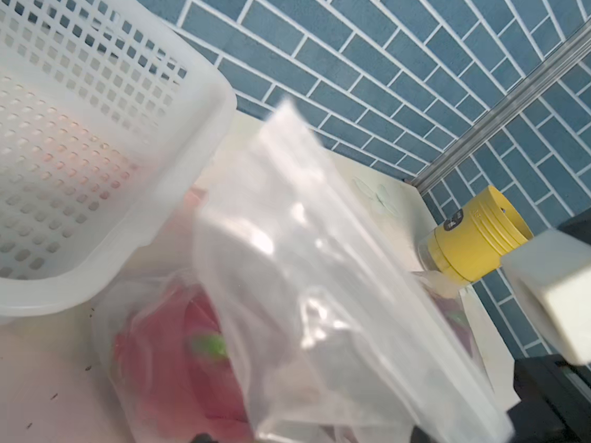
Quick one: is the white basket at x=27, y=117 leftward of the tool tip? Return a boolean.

True

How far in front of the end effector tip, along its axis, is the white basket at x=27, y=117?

240 millimetres.

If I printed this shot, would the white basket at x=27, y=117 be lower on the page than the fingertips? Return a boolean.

False.

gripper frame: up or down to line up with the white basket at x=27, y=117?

Up.

